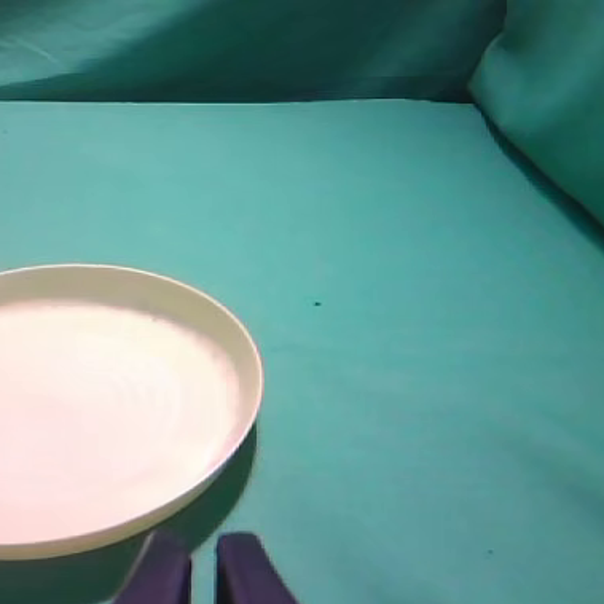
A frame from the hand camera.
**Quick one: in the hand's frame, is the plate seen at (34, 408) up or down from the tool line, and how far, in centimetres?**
You'd move 9.4 cm down.

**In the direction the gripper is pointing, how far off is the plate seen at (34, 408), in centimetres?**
Close to 21.0 cm.

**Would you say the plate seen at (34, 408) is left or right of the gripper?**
Easy: left.

